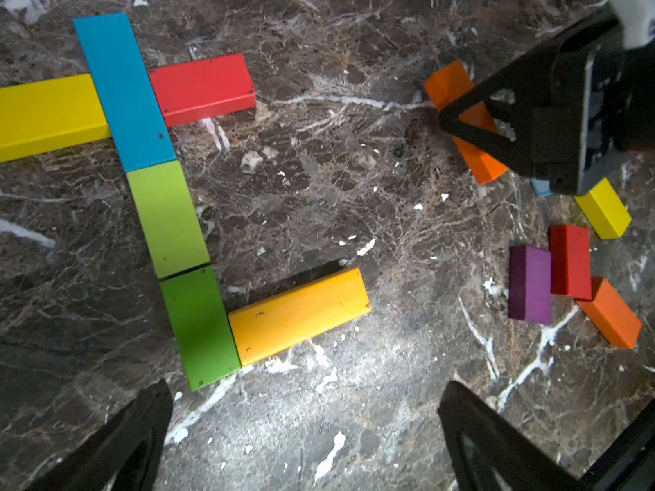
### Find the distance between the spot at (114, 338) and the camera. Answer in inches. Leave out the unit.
5.8

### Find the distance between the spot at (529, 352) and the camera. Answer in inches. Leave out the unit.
10.2

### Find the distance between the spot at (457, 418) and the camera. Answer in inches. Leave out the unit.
3.6

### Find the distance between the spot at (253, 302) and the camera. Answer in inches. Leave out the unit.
7.0

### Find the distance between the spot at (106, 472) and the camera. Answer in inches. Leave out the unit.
2.5

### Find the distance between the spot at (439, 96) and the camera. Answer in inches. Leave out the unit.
8.8

